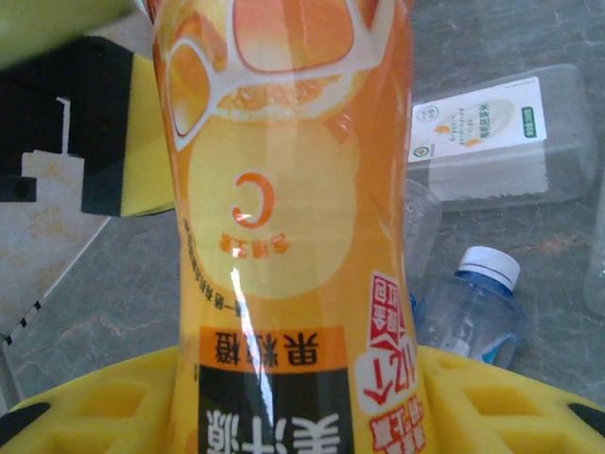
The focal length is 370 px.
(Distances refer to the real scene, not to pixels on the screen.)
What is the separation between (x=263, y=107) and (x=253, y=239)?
0.021 m

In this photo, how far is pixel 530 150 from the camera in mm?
227

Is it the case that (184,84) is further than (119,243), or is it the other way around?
(119,243)

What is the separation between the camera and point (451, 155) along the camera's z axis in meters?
0.254

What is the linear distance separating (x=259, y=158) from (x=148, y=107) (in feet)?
0.310

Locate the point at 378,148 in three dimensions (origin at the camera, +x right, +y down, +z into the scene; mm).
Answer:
(13, -13, 64)

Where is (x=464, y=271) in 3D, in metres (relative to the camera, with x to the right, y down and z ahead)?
(0.094, 0.028, 0.218)

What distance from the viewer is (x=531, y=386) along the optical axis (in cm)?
7.0

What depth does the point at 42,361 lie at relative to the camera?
0.443m

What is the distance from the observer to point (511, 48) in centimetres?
35.2

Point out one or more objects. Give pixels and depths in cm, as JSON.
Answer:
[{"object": "white cap", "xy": [491, 265], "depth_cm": 21.1}]

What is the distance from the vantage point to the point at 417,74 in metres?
0.398

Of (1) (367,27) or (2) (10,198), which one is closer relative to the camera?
(1) (367,27)

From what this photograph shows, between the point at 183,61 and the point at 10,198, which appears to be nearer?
the point at 183,61

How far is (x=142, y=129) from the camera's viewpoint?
132 millimetres

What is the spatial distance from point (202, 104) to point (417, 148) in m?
0.236

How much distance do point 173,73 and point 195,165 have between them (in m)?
0.018

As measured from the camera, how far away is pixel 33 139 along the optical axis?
121 mm
